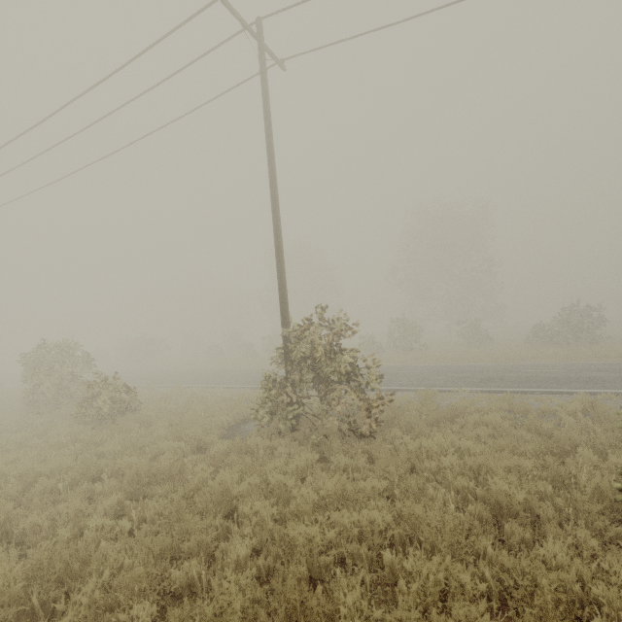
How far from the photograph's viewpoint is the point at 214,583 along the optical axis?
341cm

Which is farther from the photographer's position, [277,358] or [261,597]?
[277,358]

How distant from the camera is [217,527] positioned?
509 centimetres

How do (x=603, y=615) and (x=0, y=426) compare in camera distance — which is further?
(x=0, y=426)

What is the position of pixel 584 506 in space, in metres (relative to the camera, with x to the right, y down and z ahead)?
(3.88, 2.78, 4.41)

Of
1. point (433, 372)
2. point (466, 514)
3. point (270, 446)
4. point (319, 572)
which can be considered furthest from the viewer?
point (433, 372)

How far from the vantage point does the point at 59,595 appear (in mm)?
3439

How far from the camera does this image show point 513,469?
19.1ft

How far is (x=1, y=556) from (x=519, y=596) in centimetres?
649

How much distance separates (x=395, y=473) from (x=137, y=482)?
5.41 meters

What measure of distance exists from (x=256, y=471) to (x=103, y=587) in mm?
2927

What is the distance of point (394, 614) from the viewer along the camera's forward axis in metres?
3.18

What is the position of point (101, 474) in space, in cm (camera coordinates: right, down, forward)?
(-483, 378, 718)

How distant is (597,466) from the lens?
570 cm

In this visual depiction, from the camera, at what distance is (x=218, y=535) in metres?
5.08

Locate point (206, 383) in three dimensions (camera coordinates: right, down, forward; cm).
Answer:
(-634, 439, 1886)

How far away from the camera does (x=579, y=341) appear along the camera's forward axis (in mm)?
24188

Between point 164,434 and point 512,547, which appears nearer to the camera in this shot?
point 512,547

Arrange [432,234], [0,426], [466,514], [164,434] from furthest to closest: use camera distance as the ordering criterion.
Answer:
1. [432,234]
2. [0,426]
3. [164,434]
4. [466,514]

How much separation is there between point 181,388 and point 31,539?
1242 centimetres
